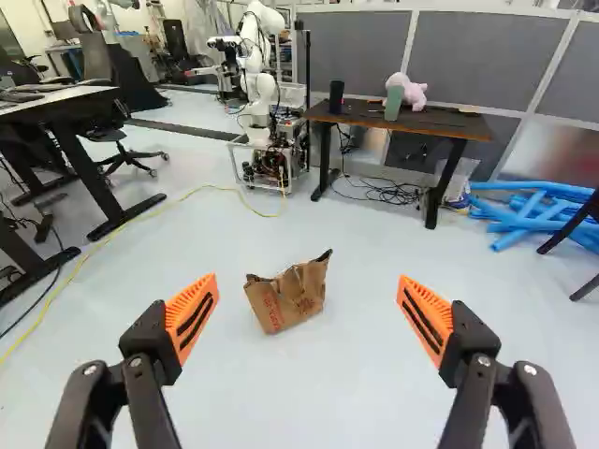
- How far is pixel (405, 41) from me, looking through this camera in meters? Answer in JSON.
- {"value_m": 1.50}
- Report the point-to-point distance between pixel (425, 437) and pixel (382, 115). Measure in meters. Answer in JSON.
- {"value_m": 1.56}
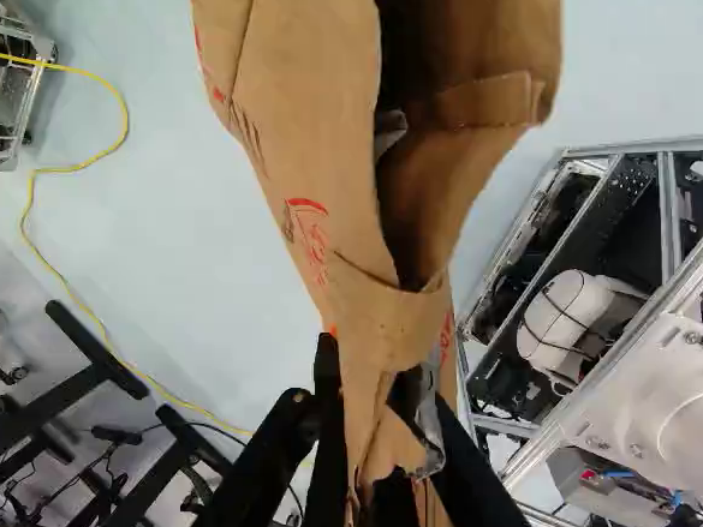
- How far is pixel (198, 466) from me, looking through this camera in meters? Answer in JSON.
- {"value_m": 1.39}
- Report the point-to-point distance between pixel (198, 466) and pixel (183, 486). Measure in meters. Answer in JSON.
- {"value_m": 0.25}
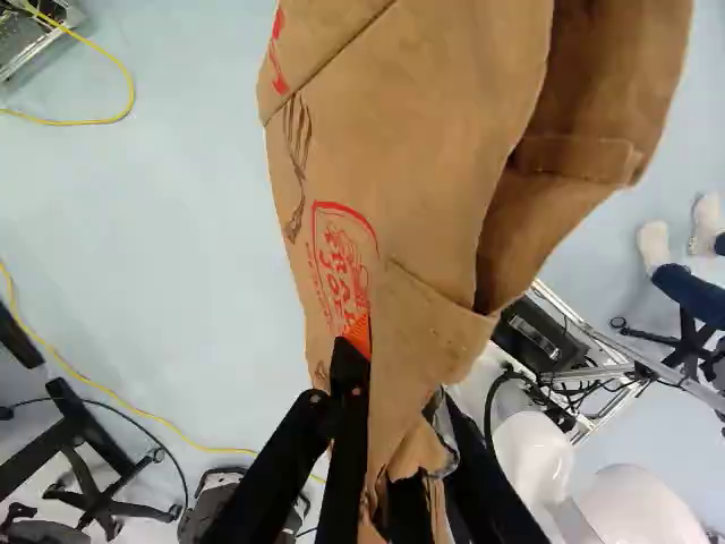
- How far is pixel (502, 355) from me, looking through this camera in meters? Answer in JSON.
- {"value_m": 0.65}
- Report the point-to-point distance between pixel (224, 158) and pixel (172, 402). Measure in meters. Answer in JSON.
- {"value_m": 1.09}
